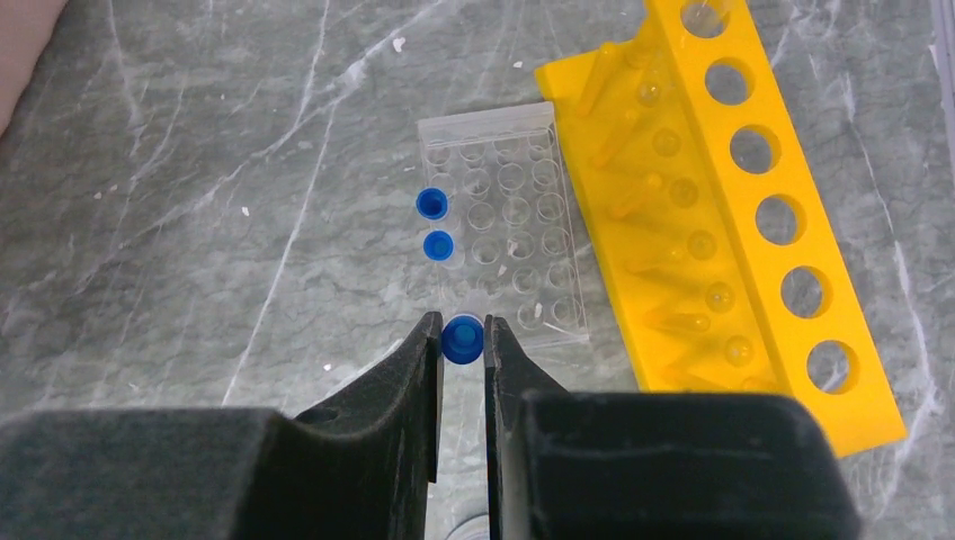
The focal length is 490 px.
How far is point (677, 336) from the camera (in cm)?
27.5
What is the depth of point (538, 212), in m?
0.294
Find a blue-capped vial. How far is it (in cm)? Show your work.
Pixel: (462, 335)
Edge pixels: (462, 315), (462, 365)
Span in the image = 365 - 315 = 50 px
Real span ≈ 1.4 cm
Depth = focal length * real span / span in the image = 490 * 1.4 / 50 = 13.7 cm
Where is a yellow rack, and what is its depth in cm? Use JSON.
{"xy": [733, 225], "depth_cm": 20.4}
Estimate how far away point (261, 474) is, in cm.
3.3
